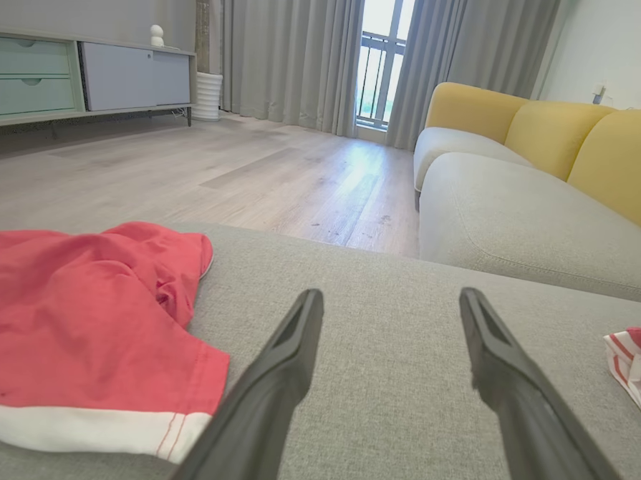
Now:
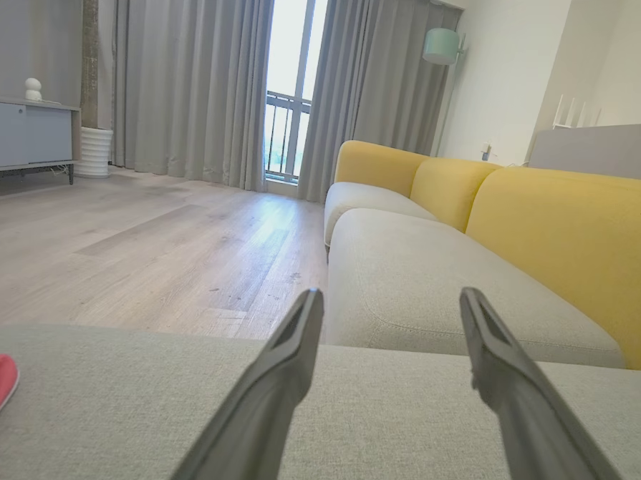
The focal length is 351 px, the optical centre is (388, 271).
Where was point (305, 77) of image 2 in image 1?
[401, 16]
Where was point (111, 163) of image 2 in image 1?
[220, 107]
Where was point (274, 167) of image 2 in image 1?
[365, 113]
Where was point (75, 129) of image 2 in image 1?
[192, 74]
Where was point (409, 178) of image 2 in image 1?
[505, 123]
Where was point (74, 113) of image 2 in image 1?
[191, 58]
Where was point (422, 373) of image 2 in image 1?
[536, 292]
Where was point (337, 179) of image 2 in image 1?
[428, 124]
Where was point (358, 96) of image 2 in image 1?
[456, 34]
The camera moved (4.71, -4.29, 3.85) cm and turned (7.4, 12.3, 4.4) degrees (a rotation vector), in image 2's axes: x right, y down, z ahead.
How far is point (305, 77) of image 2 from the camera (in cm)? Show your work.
Match in image 1: (401, 16)
Lens distortion: small
Corrected for the turn = (401, 16) rotated by (-7.4, -12.3, -4.4) degrees = (310, 78)
Shift in x = 310 - 305 = 5 px, too small to triangulate
Depth: about 334.5 cm
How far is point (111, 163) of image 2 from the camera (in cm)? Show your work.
Match in image 1: (220, 107)
Lens distortion: too large to triangulate
Depth: about 311.0 cm
